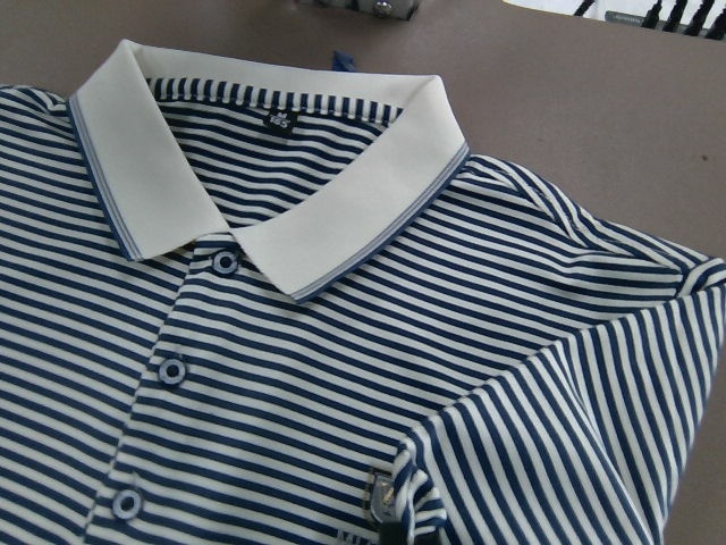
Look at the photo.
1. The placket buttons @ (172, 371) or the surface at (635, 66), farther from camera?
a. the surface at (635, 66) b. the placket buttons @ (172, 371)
a
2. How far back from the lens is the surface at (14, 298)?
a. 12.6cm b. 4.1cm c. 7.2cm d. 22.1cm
d
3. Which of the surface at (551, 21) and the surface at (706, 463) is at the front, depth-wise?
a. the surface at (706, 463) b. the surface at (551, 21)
a
